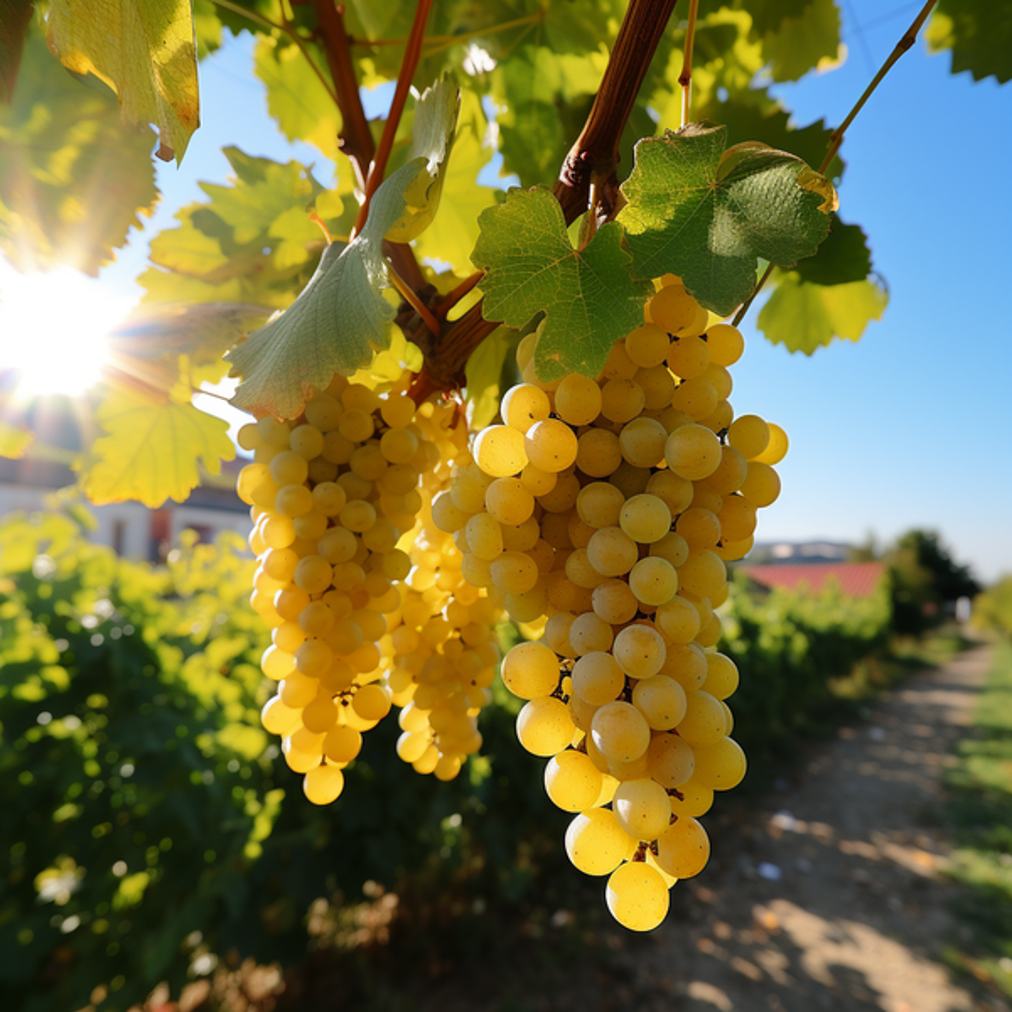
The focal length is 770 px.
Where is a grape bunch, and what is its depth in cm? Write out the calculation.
Pixel: (624, 586)
Opposite edges: (624, 925), (665, 277)
Apparent size = √((665 − 624)² + (925 − 277)²) = 649 px
Actual size ≈ 20.6 cm
Depth = focal length × actual size / apparent size = 770 × 20.6 / 649 = 24.4 cm
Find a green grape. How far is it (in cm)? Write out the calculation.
Pixel: (597, 842)
Opposite edges: (570, 823), (623, 861)
Apparent size = √((623 − 570)² + (861 − 823)²) = 65 px
Actual size ≈ 1.9 cm
Depth = focal length × actual size / apparent size = 770 × 1.9 / 65 = 22.5 cm
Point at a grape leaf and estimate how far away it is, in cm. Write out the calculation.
Pixel: (324, 317)
Opposite edges: (257, 412), (425, 162)
Apparent size = √((425 − 257)² + (412 − 162)²) = 301 px
Actual size ≈ 9.9 cm
Depth = focal length × actual size / apparent size = 770 × 9.9 / 301 = 25.3 cm
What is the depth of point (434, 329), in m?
0.305
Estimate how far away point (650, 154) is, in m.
0.230
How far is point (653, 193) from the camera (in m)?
0.233
